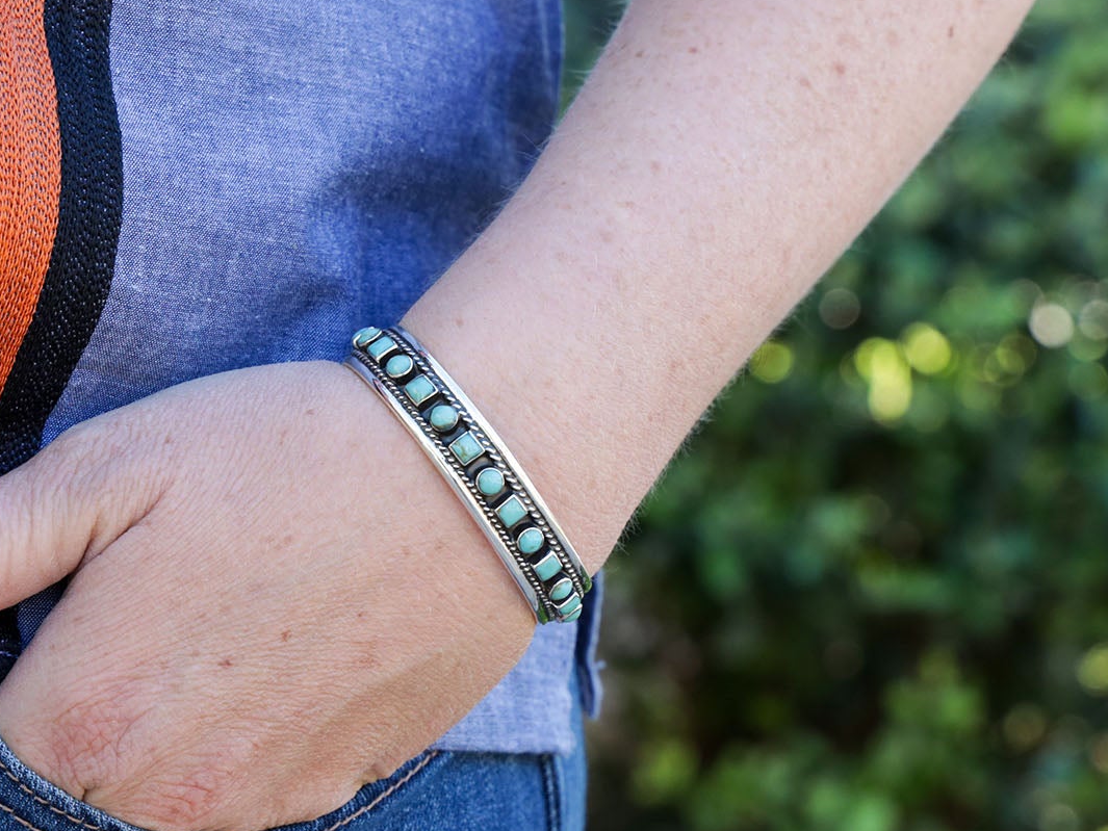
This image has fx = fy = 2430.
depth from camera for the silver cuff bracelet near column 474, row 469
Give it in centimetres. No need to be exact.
The silver cuff bracelet near column 474, row 469 is at a depth of 40 cm.
